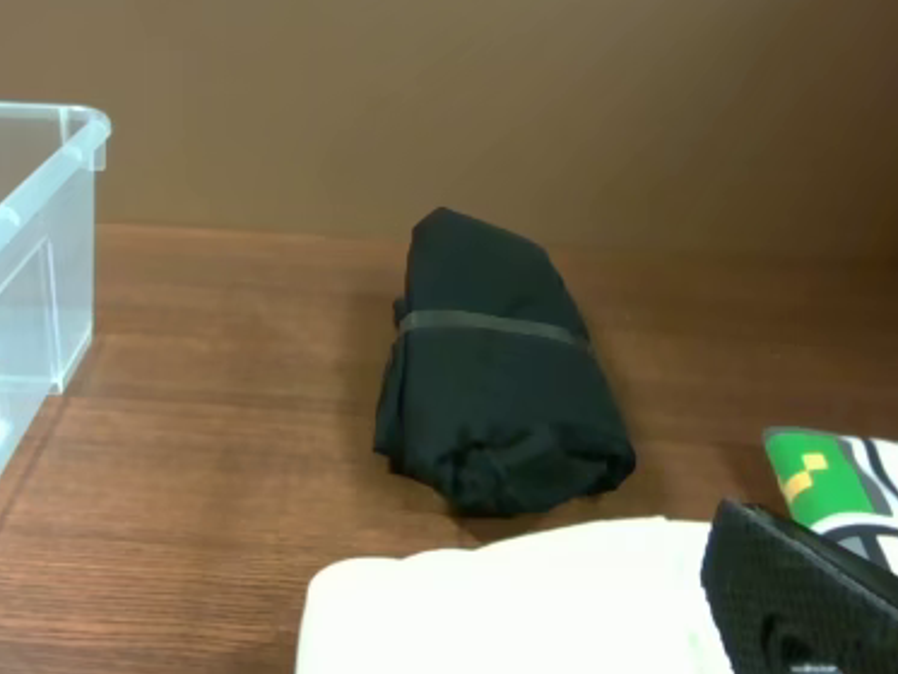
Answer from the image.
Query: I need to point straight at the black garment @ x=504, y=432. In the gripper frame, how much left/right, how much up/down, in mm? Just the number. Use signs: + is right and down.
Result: 67, 145
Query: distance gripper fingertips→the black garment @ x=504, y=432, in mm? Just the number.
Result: 263
